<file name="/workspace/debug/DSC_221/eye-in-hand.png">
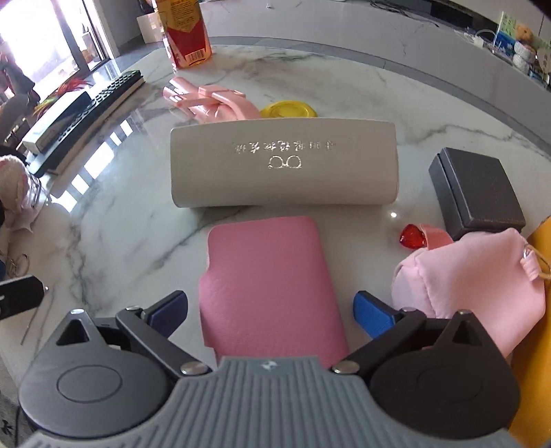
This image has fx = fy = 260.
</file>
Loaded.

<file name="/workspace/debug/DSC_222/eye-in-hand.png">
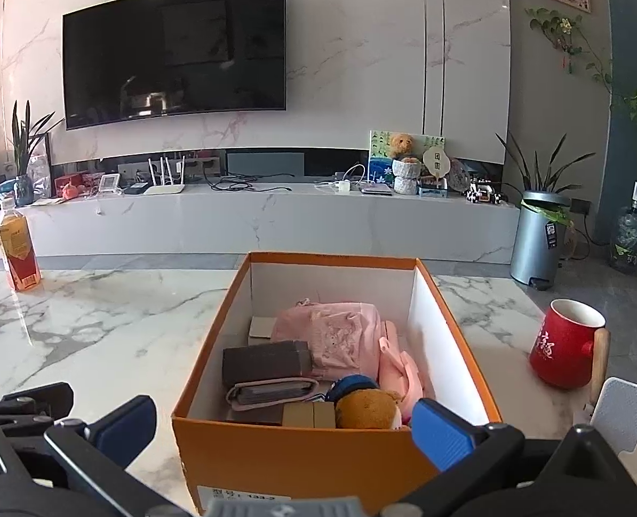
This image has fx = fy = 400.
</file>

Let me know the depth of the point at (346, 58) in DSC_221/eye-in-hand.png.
Approximately 111.5cm.

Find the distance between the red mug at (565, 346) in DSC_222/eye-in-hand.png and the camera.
Approximately 40.3cm.

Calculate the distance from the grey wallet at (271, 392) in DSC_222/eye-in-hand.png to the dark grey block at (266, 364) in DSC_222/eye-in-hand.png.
Approximately 2.9cm.

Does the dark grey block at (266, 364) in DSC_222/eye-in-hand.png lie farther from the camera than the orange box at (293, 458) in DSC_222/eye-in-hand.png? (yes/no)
Yes.

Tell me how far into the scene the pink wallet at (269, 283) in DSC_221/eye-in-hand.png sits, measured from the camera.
Approximately 12.6cm.

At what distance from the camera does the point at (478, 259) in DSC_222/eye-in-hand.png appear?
Approximately 194.7cm.

